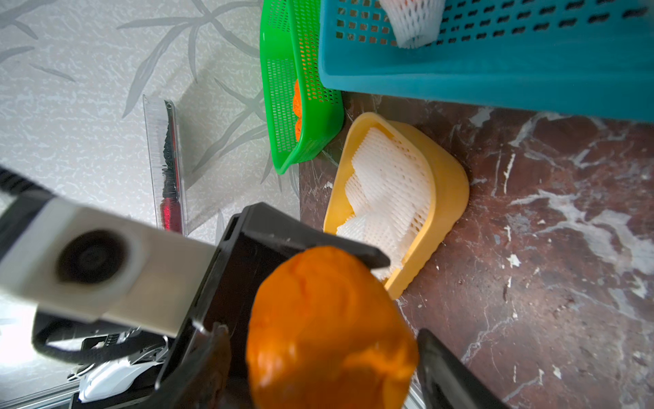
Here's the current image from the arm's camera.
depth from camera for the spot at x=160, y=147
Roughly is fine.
Approximately 21 in.
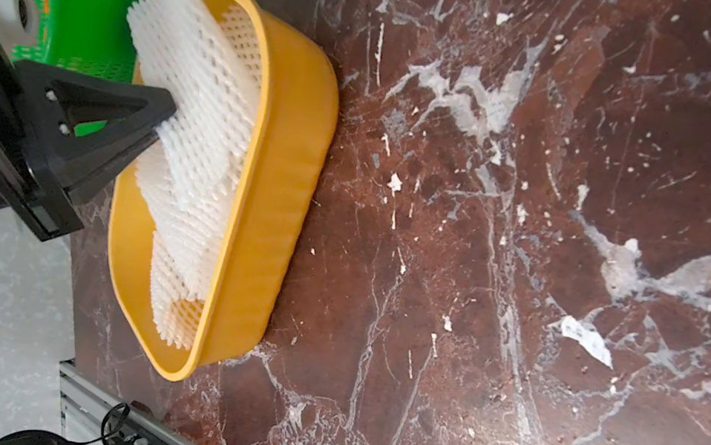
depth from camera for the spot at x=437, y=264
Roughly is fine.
Approximately 11 in.
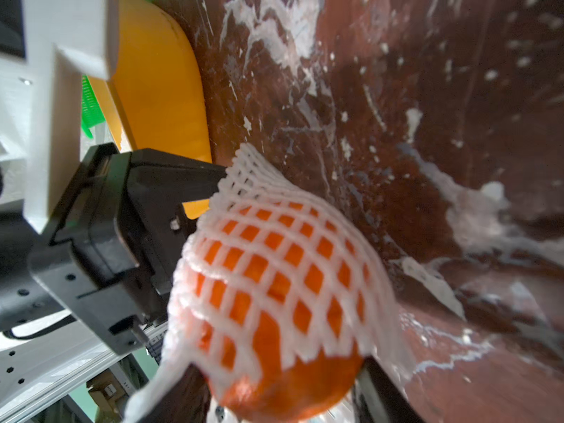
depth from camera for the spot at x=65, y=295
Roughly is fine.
Approximately 3 in.
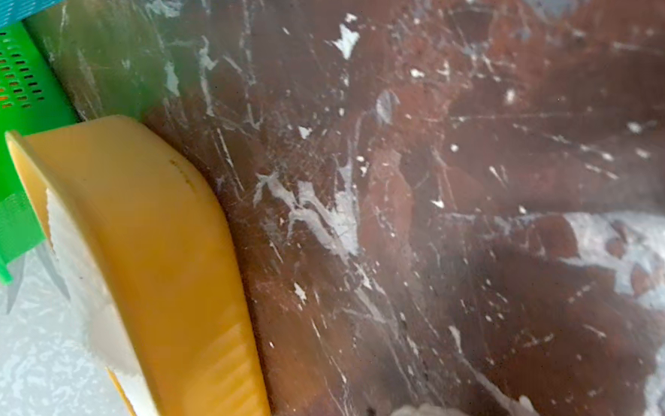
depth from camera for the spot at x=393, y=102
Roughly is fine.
Approximately 6 in.
